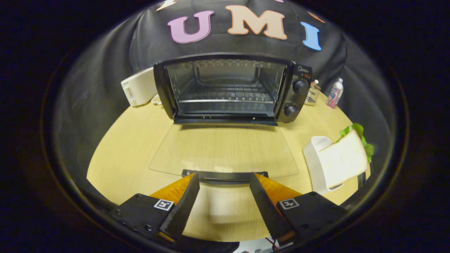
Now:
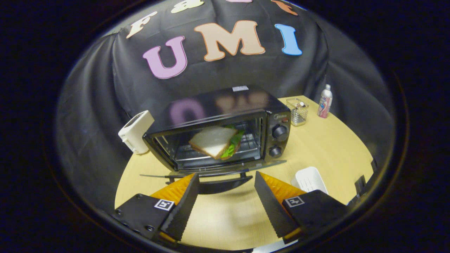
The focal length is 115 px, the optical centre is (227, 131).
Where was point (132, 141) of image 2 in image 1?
[133, 90]
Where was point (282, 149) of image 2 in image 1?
[298, 110]
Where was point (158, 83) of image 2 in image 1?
[174, 46]
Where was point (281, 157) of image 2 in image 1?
[293, 124]
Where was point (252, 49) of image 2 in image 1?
[275, 33]
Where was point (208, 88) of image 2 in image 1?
hidden
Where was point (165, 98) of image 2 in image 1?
hidden
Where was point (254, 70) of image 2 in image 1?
[273, 51]
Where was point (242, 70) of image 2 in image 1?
[262, 48]
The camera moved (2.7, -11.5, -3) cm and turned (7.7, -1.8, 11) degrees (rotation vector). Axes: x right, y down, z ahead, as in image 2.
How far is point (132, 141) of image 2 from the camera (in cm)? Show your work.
Same point in image 1: (133, 90)
Lens distortion: too large to triangulate
Depth by eye: about 39.0 cm
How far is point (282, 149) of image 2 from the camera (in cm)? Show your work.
Same point in image 1: (298, 110)
Lens distortion: too large to triangulate
Depth by eye: about 28.2 cm
